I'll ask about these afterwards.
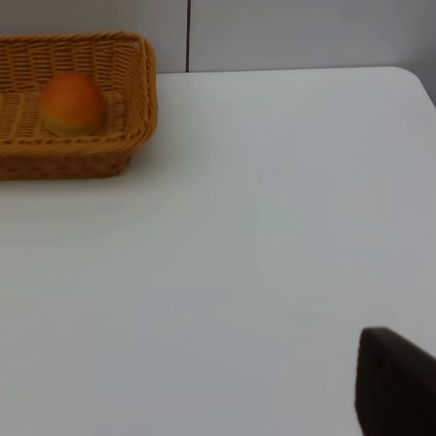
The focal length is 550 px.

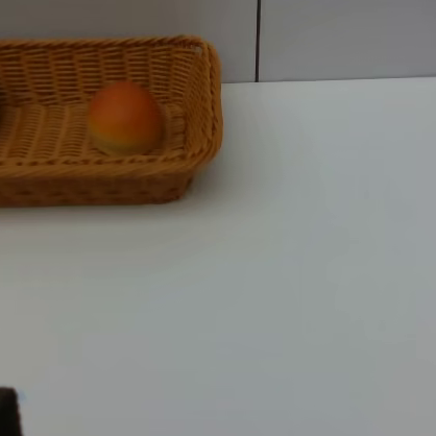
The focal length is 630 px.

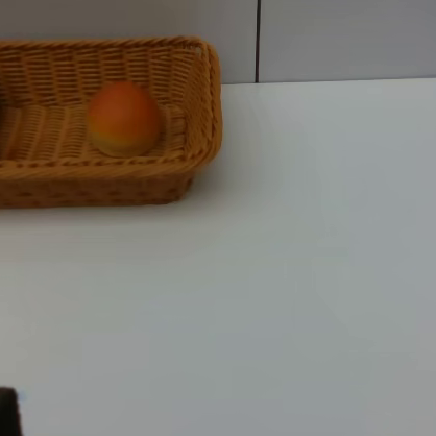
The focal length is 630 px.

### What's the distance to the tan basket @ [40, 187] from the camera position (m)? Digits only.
0.511

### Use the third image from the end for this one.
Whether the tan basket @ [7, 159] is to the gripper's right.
no

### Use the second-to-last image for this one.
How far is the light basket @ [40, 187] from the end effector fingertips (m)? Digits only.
0.427

